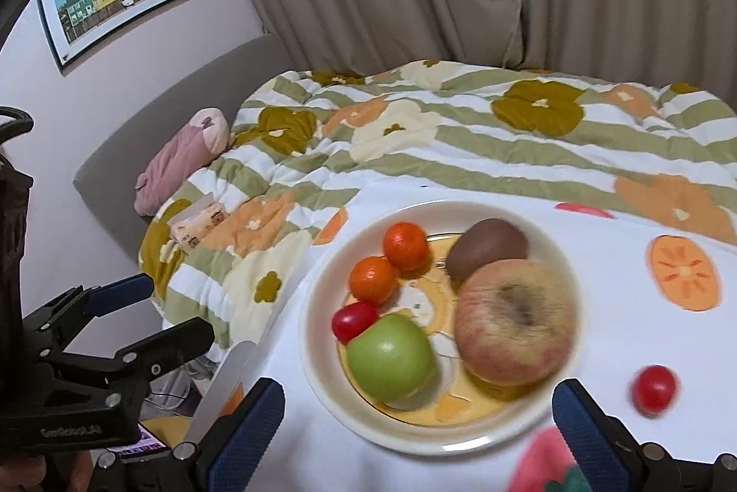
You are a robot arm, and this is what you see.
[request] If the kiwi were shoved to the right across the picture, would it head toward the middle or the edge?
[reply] The edge.
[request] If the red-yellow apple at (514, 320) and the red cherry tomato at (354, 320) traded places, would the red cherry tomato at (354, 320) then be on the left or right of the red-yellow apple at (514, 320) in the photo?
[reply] Right.
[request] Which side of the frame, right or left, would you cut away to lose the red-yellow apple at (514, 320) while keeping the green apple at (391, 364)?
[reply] Right.
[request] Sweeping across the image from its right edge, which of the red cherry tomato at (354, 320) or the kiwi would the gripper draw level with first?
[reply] The kiwi.
